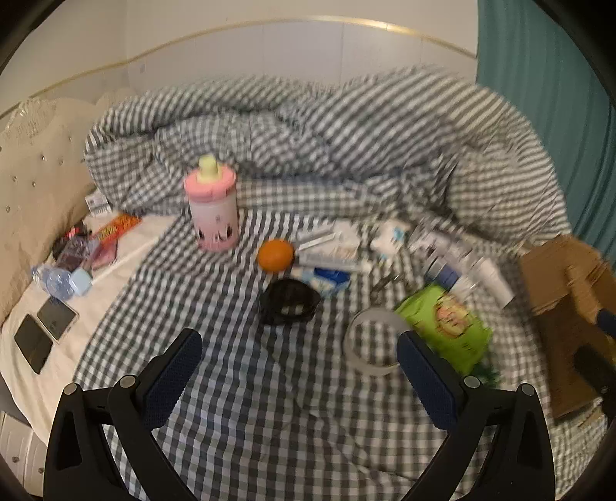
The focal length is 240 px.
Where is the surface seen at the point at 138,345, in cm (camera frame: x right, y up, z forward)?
(-22.6, -11.4, 26.3)

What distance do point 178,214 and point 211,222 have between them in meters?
0.18

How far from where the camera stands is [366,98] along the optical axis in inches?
11.73

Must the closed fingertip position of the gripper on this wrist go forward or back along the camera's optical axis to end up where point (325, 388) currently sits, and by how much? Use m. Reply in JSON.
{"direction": "forward", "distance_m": 0.111}

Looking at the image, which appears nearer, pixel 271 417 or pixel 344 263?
pixel 271 417

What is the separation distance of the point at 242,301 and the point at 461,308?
313 mm

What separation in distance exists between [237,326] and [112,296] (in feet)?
0.81

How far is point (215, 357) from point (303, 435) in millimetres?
141

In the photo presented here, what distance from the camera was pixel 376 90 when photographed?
29.1cm

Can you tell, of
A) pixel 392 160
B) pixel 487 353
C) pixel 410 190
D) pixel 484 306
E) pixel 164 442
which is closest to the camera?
pixel 164 442

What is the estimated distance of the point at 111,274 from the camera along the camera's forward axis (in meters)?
0.35

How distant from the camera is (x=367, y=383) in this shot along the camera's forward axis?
9.54 inches

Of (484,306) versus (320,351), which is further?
(484,306)

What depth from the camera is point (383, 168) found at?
1.281 ft

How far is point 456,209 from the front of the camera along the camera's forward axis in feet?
1.29

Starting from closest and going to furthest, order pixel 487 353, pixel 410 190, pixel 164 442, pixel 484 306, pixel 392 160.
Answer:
1. pixel 164 442
2. pixel 487 353
3. pixel 484 306
4. pixel 392 160
5. pixel 410 190

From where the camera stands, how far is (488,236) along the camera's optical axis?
0.40m

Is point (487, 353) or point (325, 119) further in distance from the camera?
point (325, 119)

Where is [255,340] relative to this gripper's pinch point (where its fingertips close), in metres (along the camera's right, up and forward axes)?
(-0.052, -0.057, 0.142)

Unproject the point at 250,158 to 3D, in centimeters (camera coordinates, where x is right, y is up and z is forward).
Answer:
(-8.7, 18.8, 39.1)

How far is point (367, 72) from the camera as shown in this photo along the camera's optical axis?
0.86 metres

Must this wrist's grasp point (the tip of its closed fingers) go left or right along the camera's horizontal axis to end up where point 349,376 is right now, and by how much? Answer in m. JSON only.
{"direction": "right", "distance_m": 0.058}

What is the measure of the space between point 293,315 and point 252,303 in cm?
7.5

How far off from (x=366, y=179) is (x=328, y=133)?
0.404 ft

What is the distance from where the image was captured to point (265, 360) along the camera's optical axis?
0.26 meters

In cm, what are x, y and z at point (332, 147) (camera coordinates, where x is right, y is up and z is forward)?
(5.5, 19.4, 35.9)

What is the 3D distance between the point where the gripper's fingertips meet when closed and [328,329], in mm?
178
